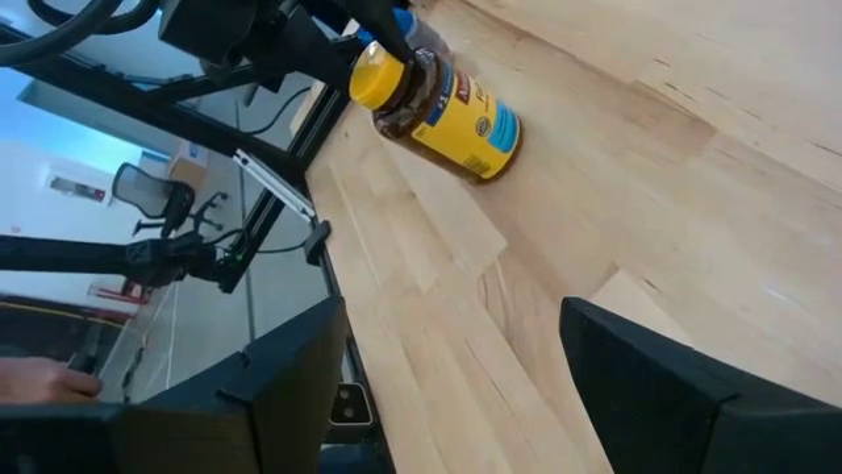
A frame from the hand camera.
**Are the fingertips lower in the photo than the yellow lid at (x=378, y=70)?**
Yes.

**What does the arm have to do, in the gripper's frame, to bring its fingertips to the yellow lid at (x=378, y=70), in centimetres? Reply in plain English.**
That's 3.7 centimetres left, 6.1 centimetres up and 21.4 centimetres forward.

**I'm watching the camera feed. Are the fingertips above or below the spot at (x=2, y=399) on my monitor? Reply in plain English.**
The fingertips appear above the spot at (x=2, y=399) in the picture.

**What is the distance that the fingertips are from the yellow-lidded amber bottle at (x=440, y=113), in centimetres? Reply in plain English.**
The yellow-lidded amber bottle at (x=440, y=113) is 21.9 centimetres away.

